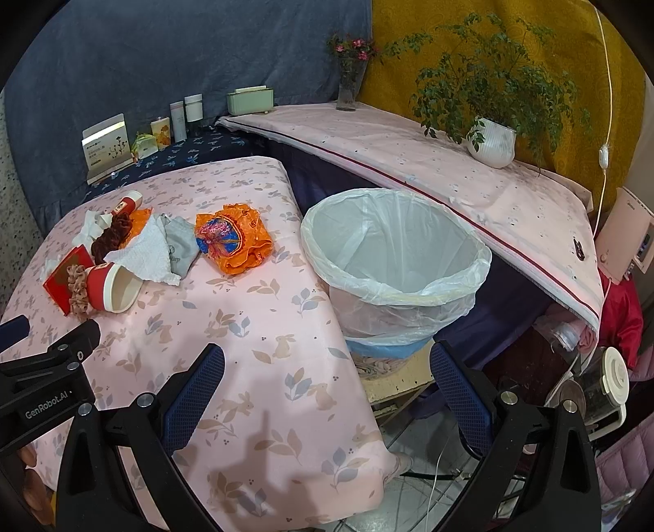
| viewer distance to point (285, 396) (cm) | 18.0 |
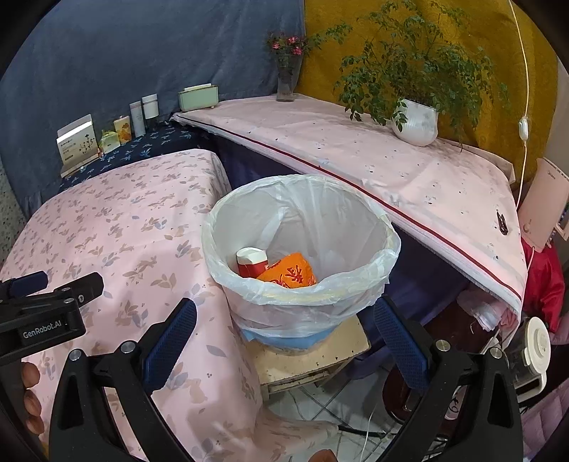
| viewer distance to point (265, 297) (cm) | 19.3 |
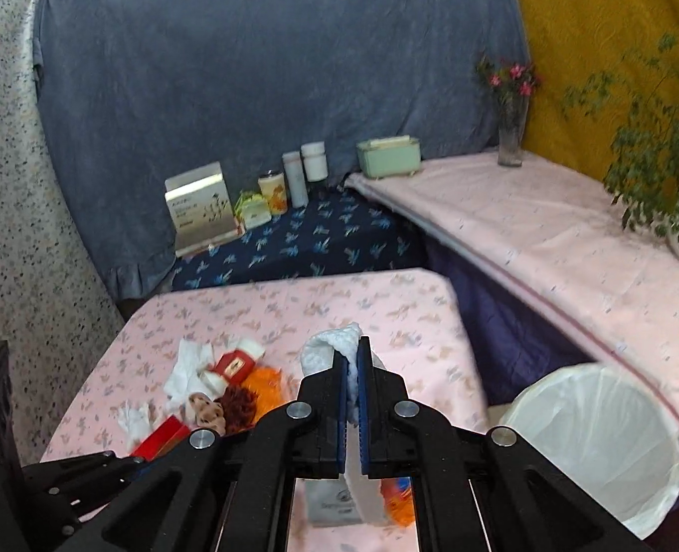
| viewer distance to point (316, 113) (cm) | 94.9 |
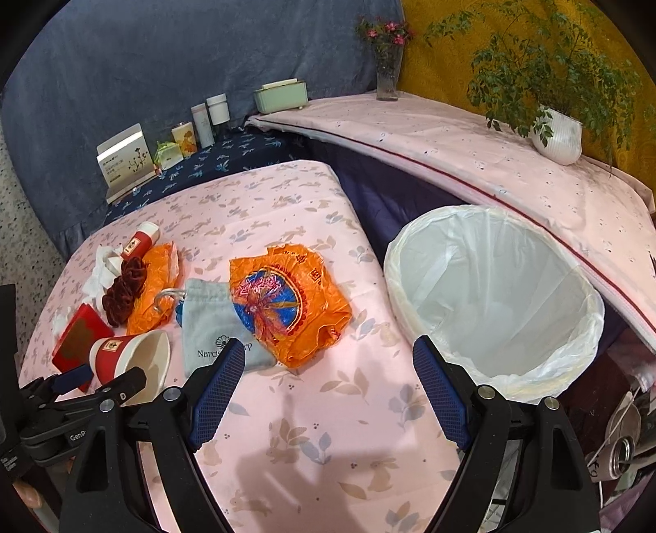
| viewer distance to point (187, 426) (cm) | 6.0 |
